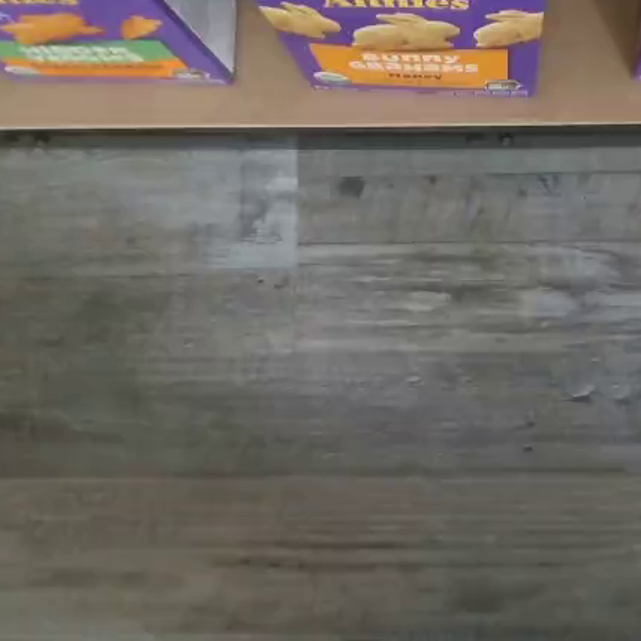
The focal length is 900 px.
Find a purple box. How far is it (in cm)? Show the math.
Position in the image: (433, 14)
Endpoints: (265, 15), (542, 15)
Apparent size = 542 − 265 = 277 px
Physical size ≈ 13.4 cm
Distance = focal length × physical size / apparent size = 900 × 13.4 / 277 = 43.5 cm
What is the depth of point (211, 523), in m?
0.608
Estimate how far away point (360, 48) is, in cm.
47.4
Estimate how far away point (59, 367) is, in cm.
62.1
